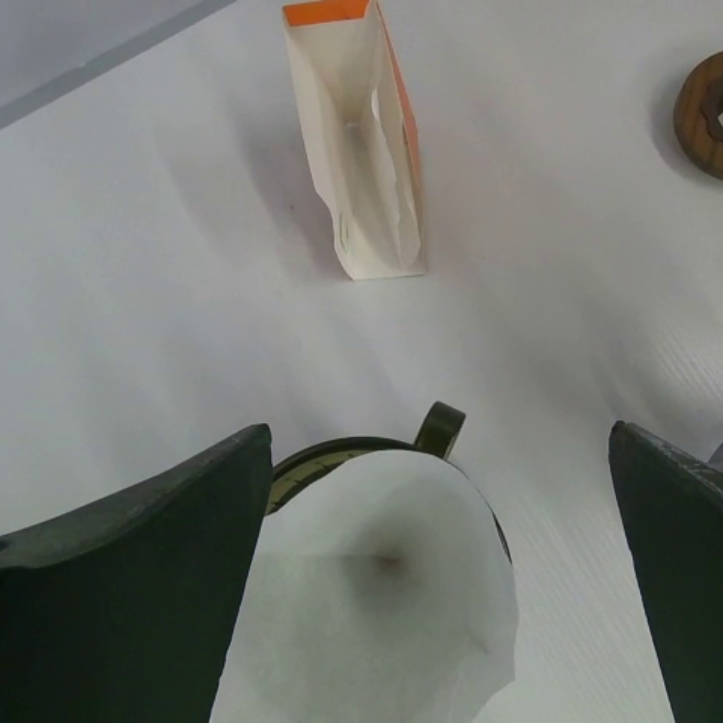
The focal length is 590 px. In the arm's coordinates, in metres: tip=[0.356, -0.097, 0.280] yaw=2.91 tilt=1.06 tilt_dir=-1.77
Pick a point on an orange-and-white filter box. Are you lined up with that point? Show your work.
Orange-and-white filter box: pixel (356, 104)
Spot straight below the gripper: (467, 460)
Gap right in the image ≈ -0.073 m
Gap up in the image ≈ 0.246 m
Image right, in the arm's axes = (cos(yaw), sin(yaw)) = (cos(2.91), sin(2.91)) = (-0.973, 0.230)
Image up, in the arm's axes = (-sin(yaw), cos(yaw)) = (-0.230, -0.973)
Move = gap right · image right + gap up · image up = -0.073 · (-0.973, 0.230) + 0.246 · (-0.230, -0.973) = (0.014, -0.256) m
Goal = tip + move = (0.356, -0.097) + (0.014, -0.256) = (0.370, -0.353) m
Length of the move = √(0.014² + (-0.256)²) = 0.256 m
Lined up (within 0.02 m)? 0.256 ≥ 0.02, so no
